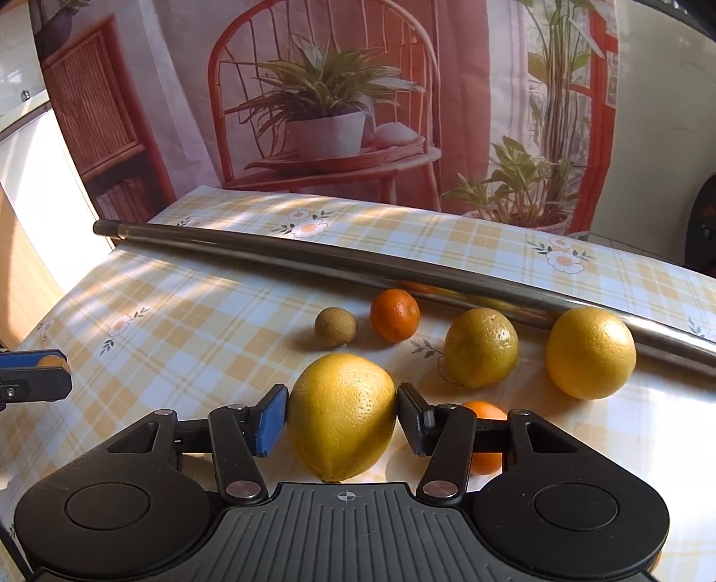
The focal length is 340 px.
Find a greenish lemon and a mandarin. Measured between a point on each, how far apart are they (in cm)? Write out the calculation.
Greenish lemon: pixel (481, 347), depth ~ 17.3 cm
Mandarin: pixel (395, 314), depth ~ 21.5 cm
Difference across the image ~ 4.6 cm
Depth difference = 21.5 - 17.3 = 4.2 cm
Straight-line distance = sqrt(difference across the image**2 + depth difference**2) = sqrt(4.6**2 + 4.2**2) = 6.2 cm
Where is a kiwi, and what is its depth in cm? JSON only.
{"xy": [336, 328], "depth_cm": 22.1}
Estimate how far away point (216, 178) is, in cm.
58.5
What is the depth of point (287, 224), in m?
0.377
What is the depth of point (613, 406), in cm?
15.9
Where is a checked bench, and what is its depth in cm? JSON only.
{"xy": [188, 313], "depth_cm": 28.8}
